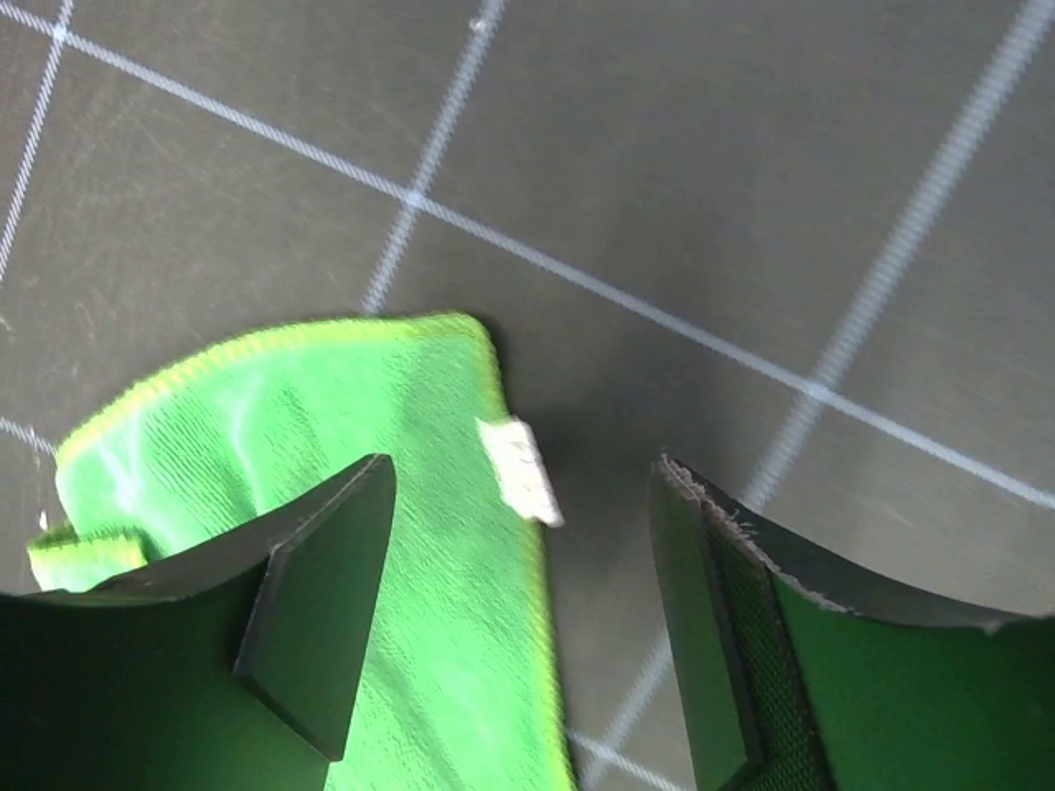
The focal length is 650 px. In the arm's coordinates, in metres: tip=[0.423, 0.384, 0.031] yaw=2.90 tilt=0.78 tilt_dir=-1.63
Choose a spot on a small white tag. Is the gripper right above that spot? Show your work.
Small white tag: at (511, 445)
Going straight down, the gripper lands at: (522, 467)
Error right in the image ≈ -0.002 m
Error up in the image ≈ 0.006 m
Image right, in the arm's axes = (cos(yaw), sin(yaw)) = (cos(2.90), sin(2.90)) = (-0.971, 0.239)
Image up, in the arm's axes = (-sin(yaw), cos(yaw)) = (-0.239, -0.971)
Move = error right × image right + error up × image up = -0.002 × (-0.971, 0.239) + 0.006 × (-0.239, -0.971) = (0.001, -0.006) m
New position = tip + move = (0.423, 0.384) + (0.001, -0.006) = (0.424, 0.378) m
Length of the move = √(0.001² + (-0.006)²) = 0.006 m
Lined up (within 0.02 m)? 0.006 < 0.02, so yes
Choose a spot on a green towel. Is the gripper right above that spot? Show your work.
Green towel: at (236, 429)
Going straight down, the gripper lands at: (522, 467)
Error right in the image ≈ -0.077 m
Error up in the image ≈ 0.007 m
Image right, in the arm's axes = (cos(yaw), sin(yaw)) = (cos(2.90), sin(2.90)) = (-0.971, 0.239)
Image up, in the arm's axes = (-sin(yaw), cos(yaw)) = (-0.239, -0.971)
Move = error right × image right + error up × image up = -0.077 × (-0.971, 0.239) + 0.007 × (-0.239, -0.971) = (0.073, -0.025) m
New position = tip + move = (0.423, 0.384) + (0.073, -0.025) = (0.496, 0.359) m
Length of the move = √(0.073² + (-0.025)²) = 0.077 m
Lined up (within 0.02 m)? 0.077 ≥ 0.02, so no
